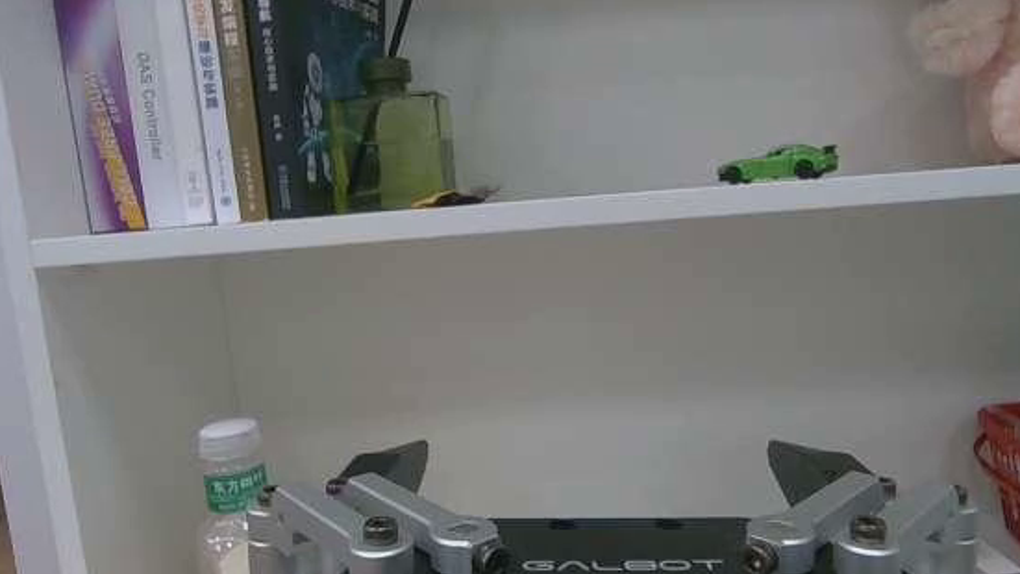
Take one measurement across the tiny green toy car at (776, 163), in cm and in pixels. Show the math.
Actual size ~ 8.0 cm
Edge pixels: (718, 168), (836, 159)
Apparent size = sqrt((836 - 718)**2 + (168 - 159)**2) = 118 px
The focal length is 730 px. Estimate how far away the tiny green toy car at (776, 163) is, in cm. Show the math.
Depth = focal length * actual size / apparent size = 730 * 8.0 / 118 = 49.5 cm
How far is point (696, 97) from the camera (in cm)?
67.5
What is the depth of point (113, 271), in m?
0.55
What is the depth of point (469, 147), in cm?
68.6
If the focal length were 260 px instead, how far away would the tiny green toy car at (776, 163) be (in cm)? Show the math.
Depth = focal length * actual size / apparent size = 260 * 8.0 / 118 = 17.6 cm
